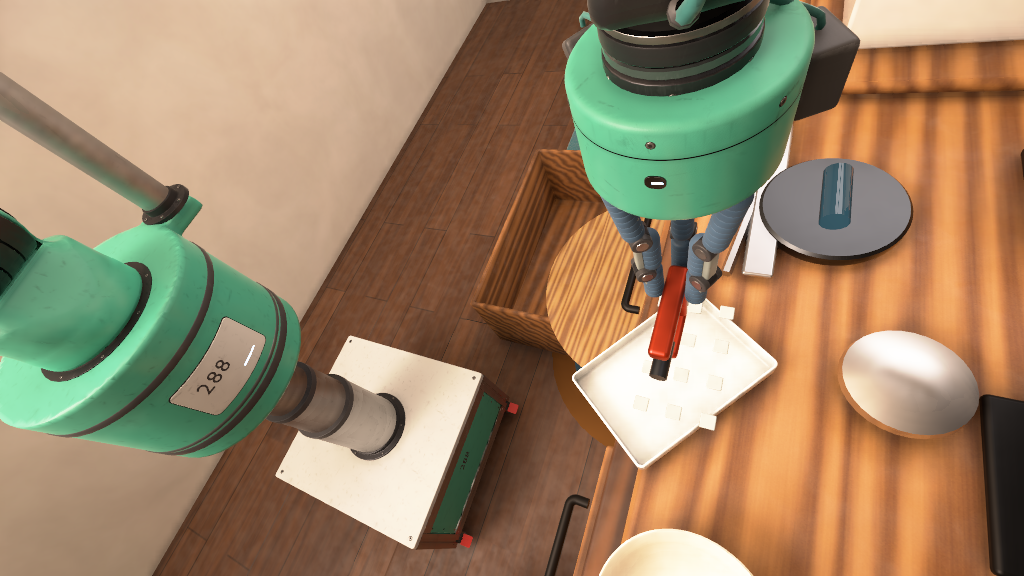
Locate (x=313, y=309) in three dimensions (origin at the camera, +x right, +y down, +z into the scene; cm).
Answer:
(-95.0, 10.3, 208.8)

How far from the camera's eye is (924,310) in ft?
1.79

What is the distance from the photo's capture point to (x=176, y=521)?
1.72 metres

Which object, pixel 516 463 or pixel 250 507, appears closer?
pixel 516 463

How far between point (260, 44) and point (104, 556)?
1.95 metres

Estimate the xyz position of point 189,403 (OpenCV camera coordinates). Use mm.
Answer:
(-497, 178, 672)

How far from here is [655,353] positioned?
325 mm

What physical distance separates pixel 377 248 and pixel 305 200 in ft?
1.25

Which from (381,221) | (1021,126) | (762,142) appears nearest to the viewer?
(762,142)

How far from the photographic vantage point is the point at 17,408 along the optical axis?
2.001 feet

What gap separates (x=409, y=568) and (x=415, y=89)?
2.34 metres

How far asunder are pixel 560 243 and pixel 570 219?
124 mm

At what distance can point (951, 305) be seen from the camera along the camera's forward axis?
539 mm

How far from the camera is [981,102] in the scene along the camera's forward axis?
2.144ft

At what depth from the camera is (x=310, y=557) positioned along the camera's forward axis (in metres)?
1.51

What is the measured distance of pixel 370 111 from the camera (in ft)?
7.37

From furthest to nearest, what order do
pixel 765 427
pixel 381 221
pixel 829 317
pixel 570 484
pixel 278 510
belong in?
pixel 381 221 > pixel 278 510 > pixel 570 484 > pixel 829 317 > pixel 765 427

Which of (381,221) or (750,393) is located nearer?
(750,393)

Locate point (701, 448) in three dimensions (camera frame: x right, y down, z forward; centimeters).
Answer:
(23.9, 20.2, 54.9)

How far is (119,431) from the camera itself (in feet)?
2.10

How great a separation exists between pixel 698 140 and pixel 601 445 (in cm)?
136.1

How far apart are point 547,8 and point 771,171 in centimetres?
303.5
